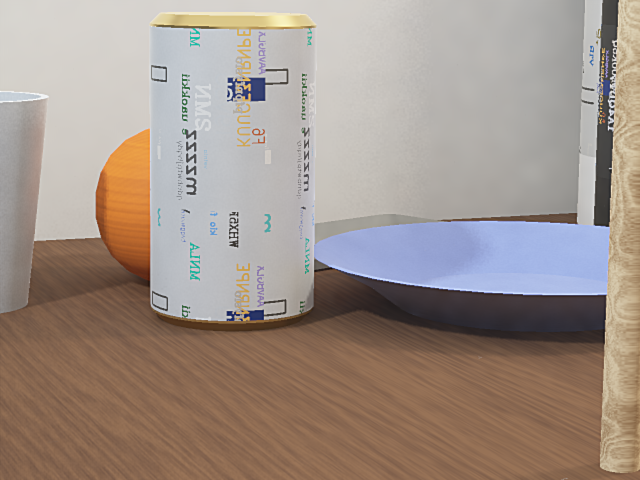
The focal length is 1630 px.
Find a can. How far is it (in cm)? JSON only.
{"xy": [232, 168], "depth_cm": 62.2}
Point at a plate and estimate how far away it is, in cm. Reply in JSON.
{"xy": [483, 268], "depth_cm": 74.9}
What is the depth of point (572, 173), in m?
0.96
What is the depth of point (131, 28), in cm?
84.7
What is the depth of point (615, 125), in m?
0.45
